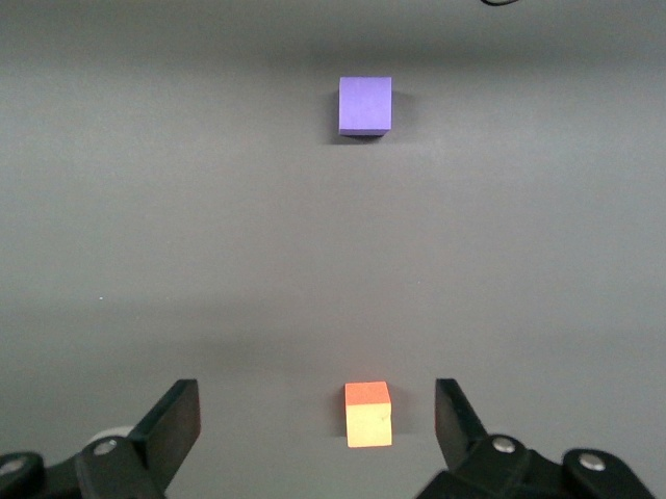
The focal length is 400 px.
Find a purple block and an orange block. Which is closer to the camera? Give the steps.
Purple block: at (364, 94), depth ~ 47.5 cm
Orange block: at (366, 399), depth ~ 54.9 cm
Comparison: 47.5 < 54.9
Closer: purple block
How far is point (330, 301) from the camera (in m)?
0.576
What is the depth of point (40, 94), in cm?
53.0
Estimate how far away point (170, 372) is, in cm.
59.2
